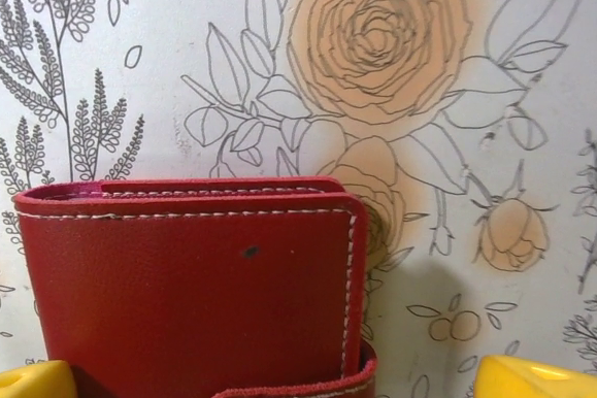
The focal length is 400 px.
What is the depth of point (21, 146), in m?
0.097
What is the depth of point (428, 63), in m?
0.088
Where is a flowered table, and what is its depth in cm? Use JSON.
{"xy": [454, 102], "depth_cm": 9.0}
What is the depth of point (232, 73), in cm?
9.0
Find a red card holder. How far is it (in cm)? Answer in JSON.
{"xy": [194, 318], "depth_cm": 8.5}
